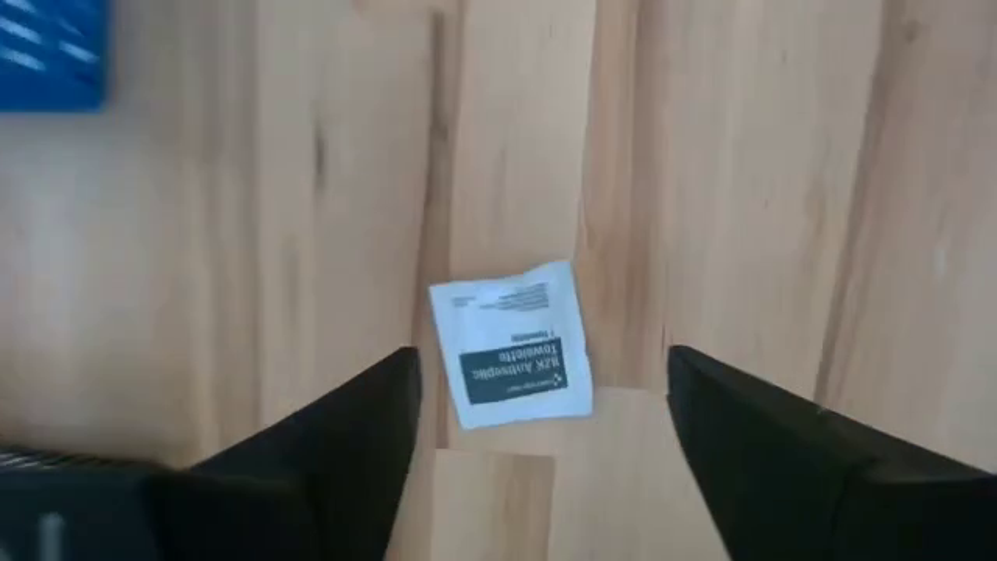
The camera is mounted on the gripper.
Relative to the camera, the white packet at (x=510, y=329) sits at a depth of 17.9 centimeters.
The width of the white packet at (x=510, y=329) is 5.1 centimeters.
